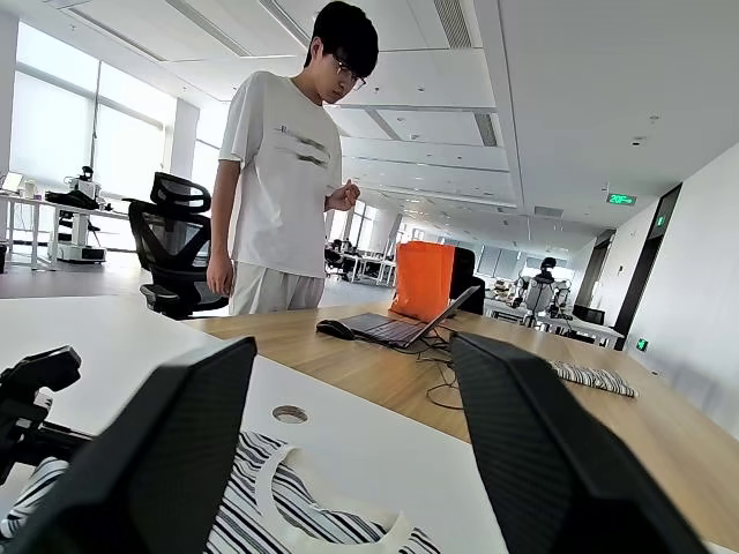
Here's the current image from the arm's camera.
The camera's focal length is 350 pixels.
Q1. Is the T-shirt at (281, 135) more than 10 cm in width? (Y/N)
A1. Y

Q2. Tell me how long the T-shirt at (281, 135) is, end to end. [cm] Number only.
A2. 52.8

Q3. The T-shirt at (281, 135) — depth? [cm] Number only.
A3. 100.2

